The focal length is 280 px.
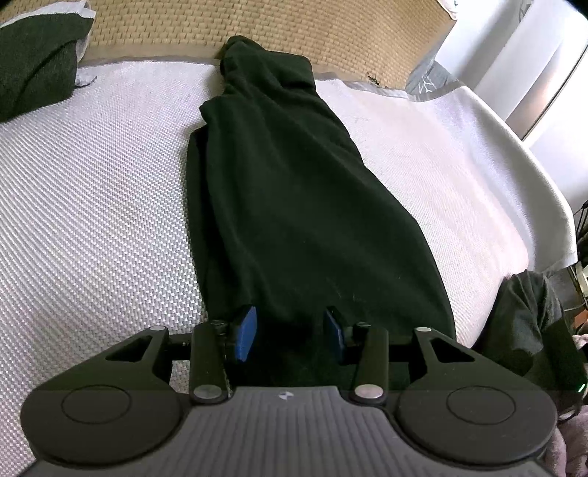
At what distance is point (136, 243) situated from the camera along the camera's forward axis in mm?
172

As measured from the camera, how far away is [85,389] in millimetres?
50

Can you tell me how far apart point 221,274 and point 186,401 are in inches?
4.59

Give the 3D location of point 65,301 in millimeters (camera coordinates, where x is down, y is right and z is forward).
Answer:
(34, -145, 130)

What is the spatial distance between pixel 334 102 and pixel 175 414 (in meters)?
0.462

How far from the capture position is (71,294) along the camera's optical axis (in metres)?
0.135

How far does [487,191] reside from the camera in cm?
51.0

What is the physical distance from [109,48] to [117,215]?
0.333 m

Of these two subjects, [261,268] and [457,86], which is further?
[457,86]

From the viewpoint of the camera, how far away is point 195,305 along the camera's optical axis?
165mm

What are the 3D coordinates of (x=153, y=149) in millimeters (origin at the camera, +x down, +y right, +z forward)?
(-94, -133, 229)

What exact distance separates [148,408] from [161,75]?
40.4 centimetres

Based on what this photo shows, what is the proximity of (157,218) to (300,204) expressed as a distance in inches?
4.38

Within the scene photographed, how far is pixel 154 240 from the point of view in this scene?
0.590 ft

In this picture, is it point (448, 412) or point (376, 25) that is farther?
point (376, 25)

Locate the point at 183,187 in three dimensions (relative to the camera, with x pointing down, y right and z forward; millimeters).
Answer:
(-50, -92, 216)

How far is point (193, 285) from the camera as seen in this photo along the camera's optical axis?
17.2 centimetres

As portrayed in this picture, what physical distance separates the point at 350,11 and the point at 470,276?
0.530 metres

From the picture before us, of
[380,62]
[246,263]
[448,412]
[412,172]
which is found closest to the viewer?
[448,412]

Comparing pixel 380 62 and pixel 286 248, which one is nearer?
pixel 286 248

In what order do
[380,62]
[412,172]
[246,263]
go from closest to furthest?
[246,263]
[412,172]
[380,62]

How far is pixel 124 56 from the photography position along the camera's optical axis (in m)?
0.290

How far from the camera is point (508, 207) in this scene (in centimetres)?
51.2
